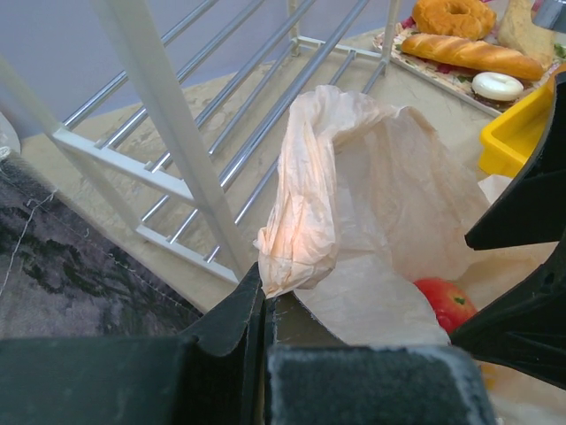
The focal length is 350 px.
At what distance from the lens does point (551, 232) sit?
0.22 m

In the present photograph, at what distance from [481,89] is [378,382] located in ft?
1.92

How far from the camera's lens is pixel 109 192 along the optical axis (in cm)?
37.8

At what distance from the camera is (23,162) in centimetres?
13.3

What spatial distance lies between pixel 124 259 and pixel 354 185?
0.481 feet

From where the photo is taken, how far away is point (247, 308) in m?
0.10

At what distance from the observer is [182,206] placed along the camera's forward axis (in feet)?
1.59

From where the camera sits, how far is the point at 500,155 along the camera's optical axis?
1.364 ft

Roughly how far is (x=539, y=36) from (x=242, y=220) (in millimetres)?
548

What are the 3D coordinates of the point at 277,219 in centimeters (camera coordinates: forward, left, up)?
(10.7, 0.4, -0.1)

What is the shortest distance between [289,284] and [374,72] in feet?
1.84

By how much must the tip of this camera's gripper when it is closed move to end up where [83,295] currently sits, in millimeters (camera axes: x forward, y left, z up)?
(24, 95, -16)

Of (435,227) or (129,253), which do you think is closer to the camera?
(129,253)

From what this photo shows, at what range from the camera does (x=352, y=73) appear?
60.6 cm

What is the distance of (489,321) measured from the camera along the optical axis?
0.16 meters

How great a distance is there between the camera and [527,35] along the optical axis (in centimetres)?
54.5

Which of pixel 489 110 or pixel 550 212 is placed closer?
pixel 550 212

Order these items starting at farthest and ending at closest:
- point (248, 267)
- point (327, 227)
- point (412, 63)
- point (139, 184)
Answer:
point (412, 63) > point (139, 184) > point (248, 267) > point (327, 227)

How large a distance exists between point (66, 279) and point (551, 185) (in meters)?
0.27

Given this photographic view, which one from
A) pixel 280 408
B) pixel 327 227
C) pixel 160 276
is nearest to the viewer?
pixel 280 408

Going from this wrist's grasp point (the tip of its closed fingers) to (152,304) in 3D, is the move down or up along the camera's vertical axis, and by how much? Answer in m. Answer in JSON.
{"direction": "down", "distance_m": 0.036}

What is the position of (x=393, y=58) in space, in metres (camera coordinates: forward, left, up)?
(0.606, -0.186, 0.277)

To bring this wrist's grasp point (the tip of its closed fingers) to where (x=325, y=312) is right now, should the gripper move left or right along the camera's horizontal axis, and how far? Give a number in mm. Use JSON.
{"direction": "right", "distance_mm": 26}

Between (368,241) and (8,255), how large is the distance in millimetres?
174

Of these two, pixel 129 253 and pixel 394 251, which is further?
pixel 394 251

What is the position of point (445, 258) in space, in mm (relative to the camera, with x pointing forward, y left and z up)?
(290, -132, -37)

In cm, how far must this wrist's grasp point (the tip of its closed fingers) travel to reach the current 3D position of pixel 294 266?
4.8
